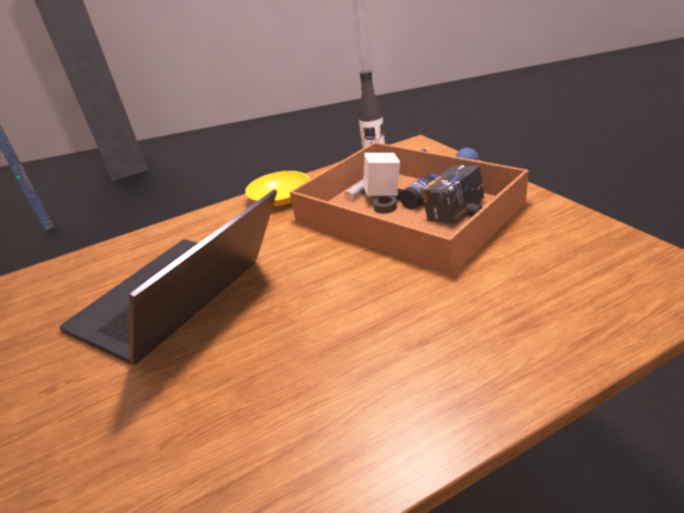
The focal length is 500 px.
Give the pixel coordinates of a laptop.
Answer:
(171, 288)

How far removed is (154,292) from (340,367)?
286 millimetres

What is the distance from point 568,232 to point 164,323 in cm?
74.2

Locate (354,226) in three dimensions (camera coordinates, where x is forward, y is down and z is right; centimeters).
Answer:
(98.8, -6.1, 2.4)

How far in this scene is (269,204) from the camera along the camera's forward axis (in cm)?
86.8

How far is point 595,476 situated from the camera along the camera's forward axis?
131.1 cm

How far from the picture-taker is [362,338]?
77.7 cm

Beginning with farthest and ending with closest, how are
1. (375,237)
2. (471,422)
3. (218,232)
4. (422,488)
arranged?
(375,237), (218,232), (471,422), (422,488)

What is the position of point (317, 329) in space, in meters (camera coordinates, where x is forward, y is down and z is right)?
(0.808, 0.119, -0.039)

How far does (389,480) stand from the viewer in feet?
1.887

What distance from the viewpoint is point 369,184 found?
1.093 metres

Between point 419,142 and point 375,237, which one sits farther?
point 419,142

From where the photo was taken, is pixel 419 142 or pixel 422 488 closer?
pixel 422 488

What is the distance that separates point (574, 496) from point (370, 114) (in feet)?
3.631

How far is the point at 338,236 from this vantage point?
3.414ft

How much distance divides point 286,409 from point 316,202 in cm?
47.7

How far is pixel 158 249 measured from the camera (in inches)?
43.37

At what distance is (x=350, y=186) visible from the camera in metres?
1.220

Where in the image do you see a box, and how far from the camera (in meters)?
(452, 193), 0.974 meters

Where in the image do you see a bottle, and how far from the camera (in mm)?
[413, 192], 1056 mm
